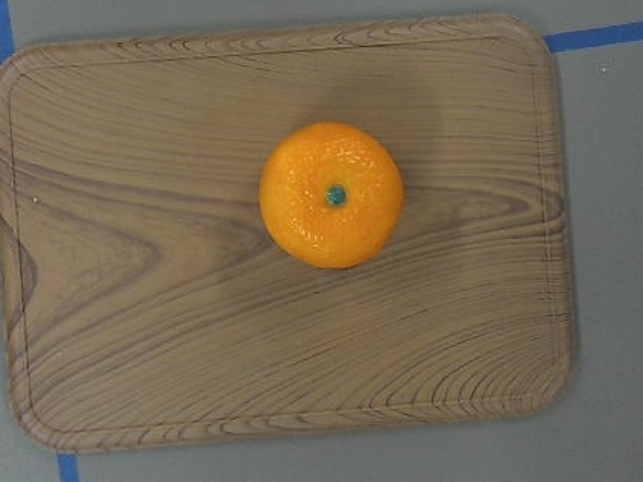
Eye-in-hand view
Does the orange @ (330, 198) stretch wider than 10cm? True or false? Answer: False.
